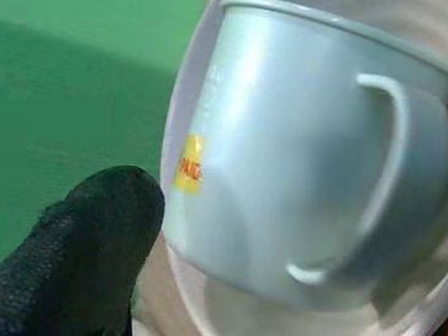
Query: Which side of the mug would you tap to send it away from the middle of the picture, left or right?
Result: left
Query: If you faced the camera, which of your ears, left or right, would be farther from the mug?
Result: right
